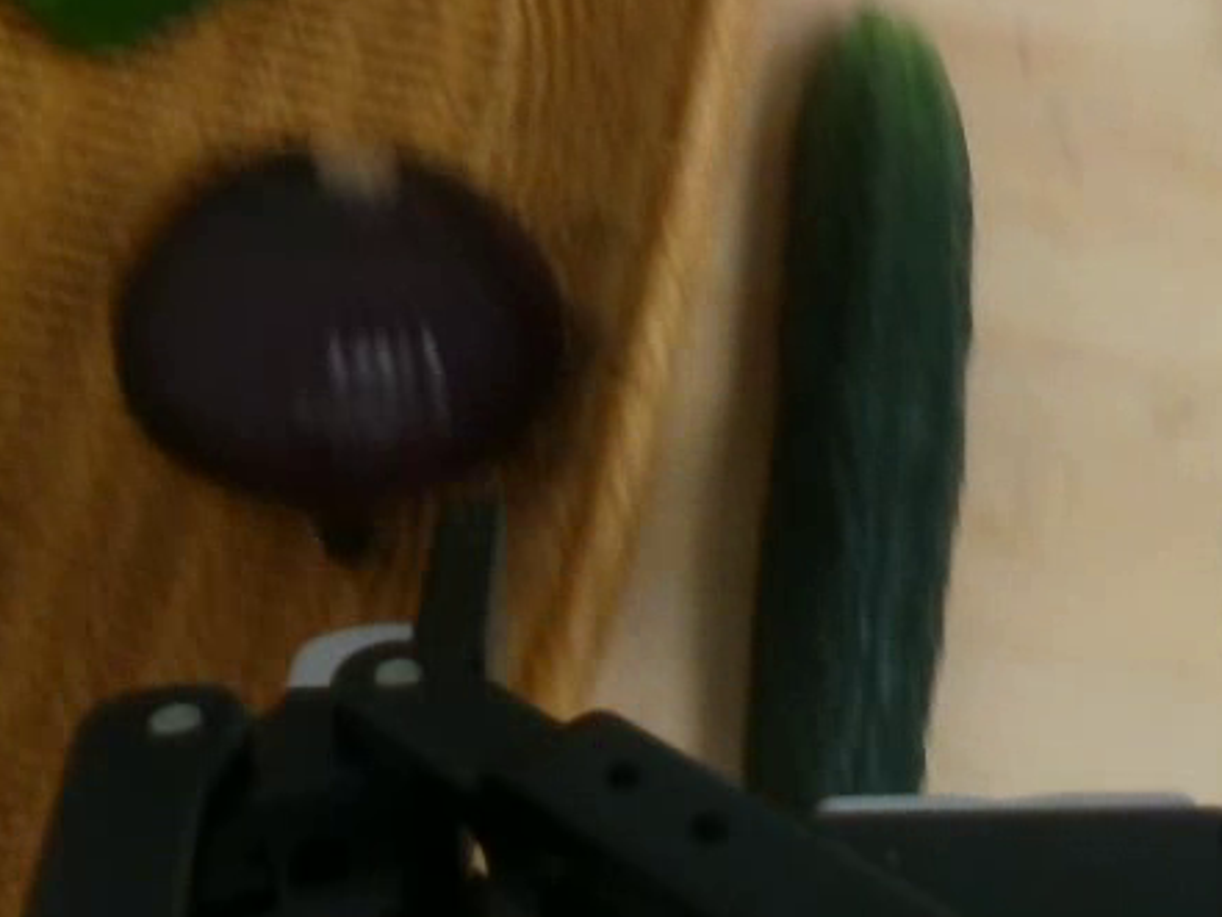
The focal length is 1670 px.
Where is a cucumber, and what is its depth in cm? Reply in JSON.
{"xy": [877, 314], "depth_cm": 33.4}
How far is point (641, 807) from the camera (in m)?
0.111
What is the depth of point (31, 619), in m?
0.343
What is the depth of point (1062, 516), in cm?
36.1
